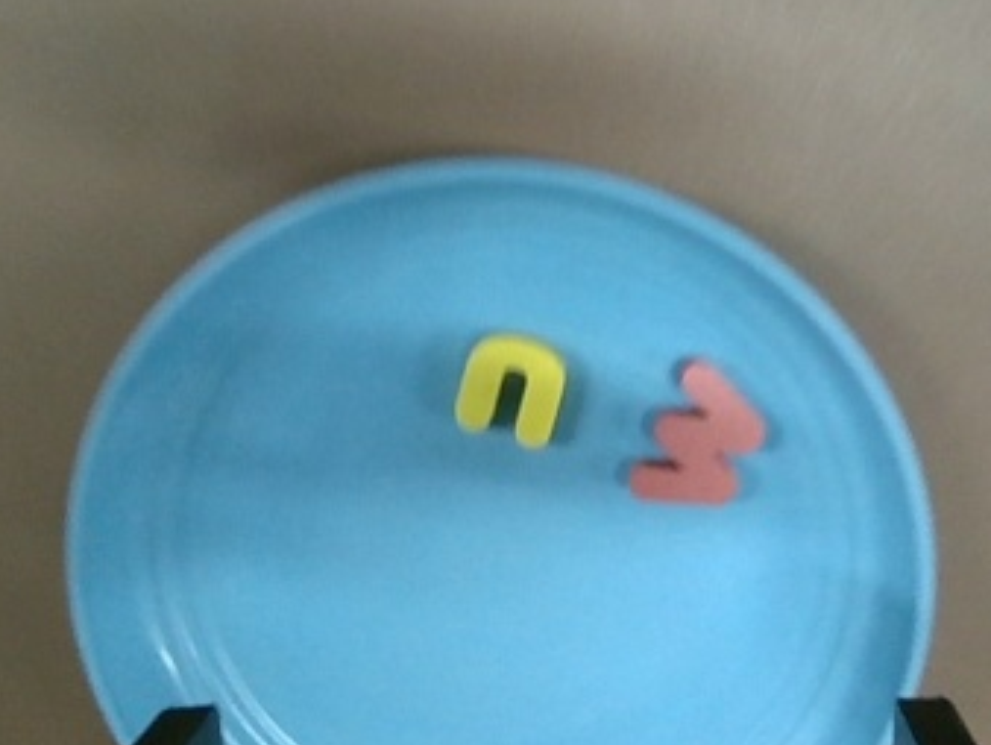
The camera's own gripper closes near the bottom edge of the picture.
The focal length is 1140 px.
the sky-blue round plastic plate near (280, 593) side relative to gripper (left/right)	left
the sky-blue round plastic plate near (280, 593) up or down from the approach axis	down
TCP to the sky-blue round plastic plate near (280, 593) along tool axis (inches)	4.5
